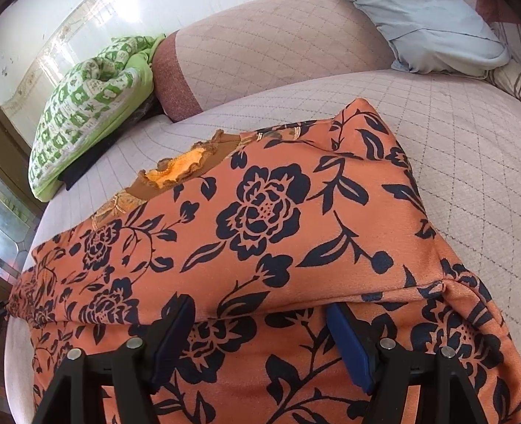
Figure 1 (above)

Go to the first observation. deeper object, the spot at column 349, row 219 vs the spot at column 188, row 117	the spot at column 188, row 117
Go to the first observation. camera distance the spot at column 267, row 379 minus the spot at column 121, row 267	-9 cm
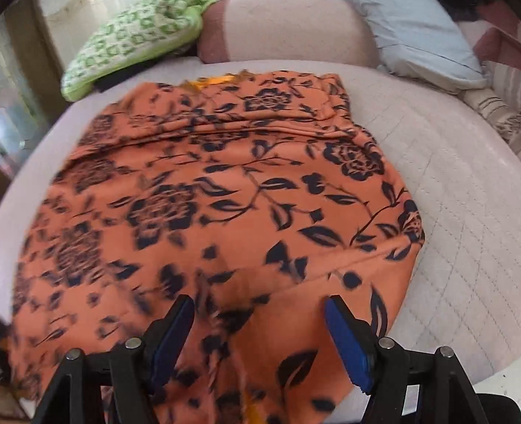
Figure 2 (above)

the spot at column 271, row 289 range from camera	14 cm
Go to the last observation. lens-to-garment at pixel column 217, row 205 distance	19 cm
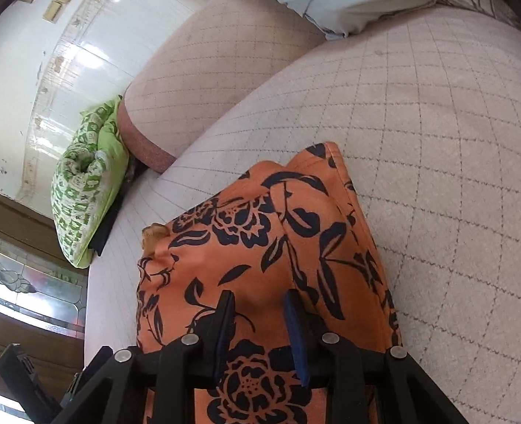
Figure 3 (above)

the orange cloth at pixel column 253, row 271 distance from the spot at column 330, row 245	5 cm
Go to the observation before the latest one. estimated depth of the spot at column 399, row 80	42 cm
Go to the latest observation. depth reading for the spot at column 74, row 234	50 cm
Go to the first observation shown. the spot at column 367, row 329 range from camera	8 cm
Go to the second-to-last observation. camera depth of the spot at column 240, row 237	17 cm
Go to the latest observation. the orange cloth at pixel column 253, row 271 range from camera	13 cm
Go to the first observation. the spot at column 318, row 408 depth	8 cm
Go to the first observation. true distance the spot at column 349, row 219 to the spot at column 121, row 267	20 cm
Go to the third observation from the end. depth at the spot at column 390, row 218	12 cm
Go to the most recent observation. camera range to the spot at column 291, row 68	33 cm
